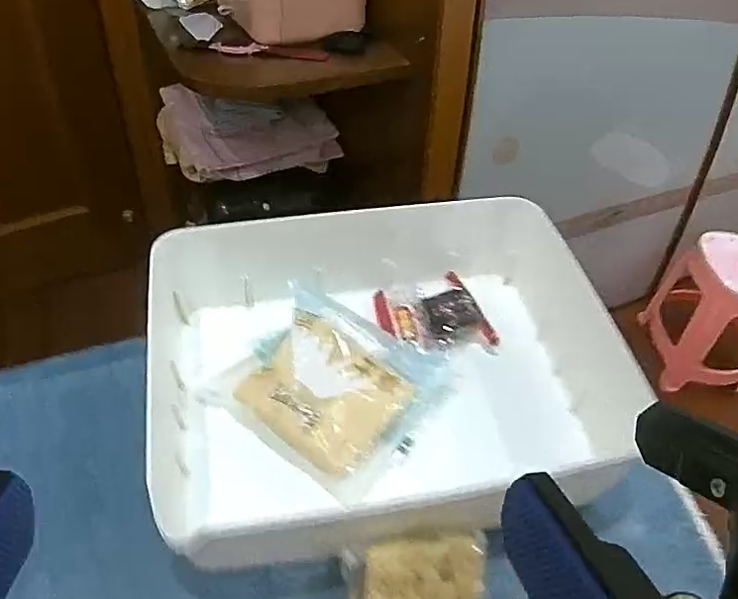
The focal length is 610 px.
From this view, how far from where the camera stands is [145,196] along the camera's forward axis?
53.48 inches

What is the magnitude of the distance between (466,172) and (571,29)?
277 millimetres

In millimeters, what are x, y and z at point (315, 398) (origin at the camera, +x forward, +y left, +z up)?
(402, 35, -66)

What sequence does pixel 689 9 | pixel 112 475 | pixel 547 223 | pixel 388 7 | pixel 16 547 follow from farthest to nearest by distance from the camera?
pixel 689 9, pixel 388 7, pixel 547 223, pixel 112 475, pixel 16 547

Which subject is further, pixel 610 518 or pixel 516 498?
pixel 610 518

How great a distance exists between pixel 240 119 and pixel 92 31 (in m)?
0.38

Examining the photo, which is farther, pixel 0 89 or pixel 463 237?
pixel 0 89

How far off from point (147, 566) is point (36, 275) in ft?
4.06

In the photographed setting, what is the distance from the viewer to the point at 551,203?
1.06 meters

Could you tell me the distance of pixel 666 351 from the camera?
4.263ft

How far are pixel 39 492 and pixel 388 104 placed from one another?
0.71 metres

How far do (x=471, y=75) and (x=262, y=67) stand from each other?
0.928 ft

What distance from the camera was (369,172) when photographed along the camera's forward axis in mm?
1000

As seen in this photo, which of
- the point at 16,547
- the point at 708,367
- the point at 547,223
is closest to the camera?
the point at 16,547

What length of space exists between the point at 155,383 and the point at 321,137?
0.78 meters

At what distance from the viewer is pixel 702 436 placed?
0.14 metres

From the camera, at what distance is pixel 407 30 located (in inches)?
29.73

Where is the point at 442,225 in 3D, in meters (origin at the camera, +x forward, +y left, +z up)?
(0.492, -0.060, 0.060)

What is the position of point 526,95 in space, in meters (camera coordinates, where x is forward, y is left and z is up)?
(0.853, -0.242, 0.299)

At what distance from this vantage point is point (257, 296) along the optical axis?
1.624 ft

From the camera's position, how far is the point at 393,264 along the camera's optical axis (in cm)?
50.8

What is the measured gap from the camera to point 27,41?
981 millimetres

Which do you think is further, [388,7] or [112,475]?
[388,7]
